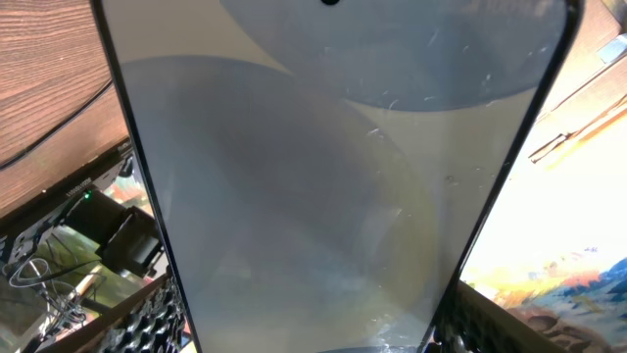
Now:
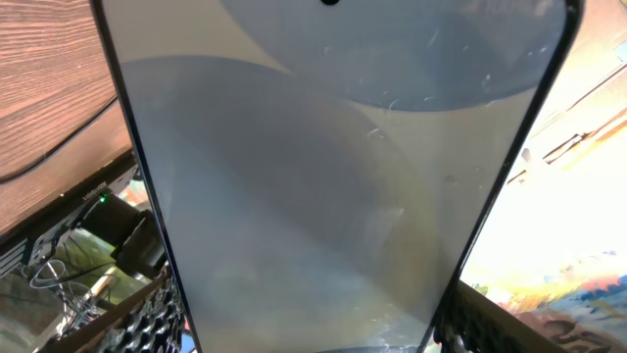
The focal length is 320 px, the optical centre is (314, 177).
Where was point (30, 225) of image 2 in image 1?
[10, 221]
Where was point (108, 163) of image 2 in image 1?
[93, 159]
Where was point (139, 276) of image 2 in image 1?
[126, 273]
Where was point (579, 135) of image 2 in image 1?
[563, 135]
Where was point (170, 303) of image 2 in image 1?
on the gripper
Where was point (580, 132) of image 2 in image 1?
[564, 132]
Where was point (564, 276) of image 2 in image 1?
[548, 272]
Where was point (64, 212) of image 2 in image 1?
[46, 208]
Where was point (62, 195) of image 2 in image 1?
[44, 191]
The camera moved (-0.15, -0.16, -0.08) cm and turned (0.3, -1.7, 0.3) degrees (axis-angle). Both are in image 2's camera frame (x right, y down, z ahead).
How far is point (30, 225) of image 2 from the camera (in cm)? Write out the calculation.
Match in image 1: (10, 221)
Lens distortion: small
Without the rotation = (10, 221) rotated by (-0.3, 1.7, -0.3) degrees = (28, 223)
Disparity in x = 28 - 30 = -2 px, too small to triangulate
Estimated depth ~ 38.0 cm
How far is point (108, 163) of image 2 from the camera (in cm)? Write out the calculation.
Match in image 1: (93, 159)
Lens distortion: small
Without the rotation = (93, 159) rotated by (-0.3, 1.7, -0.3) degrees = (107, 162)
Disparity in x = 107 - 108 = -1 px, too small to triangulate
Estimated depth ~ 49.1 cm
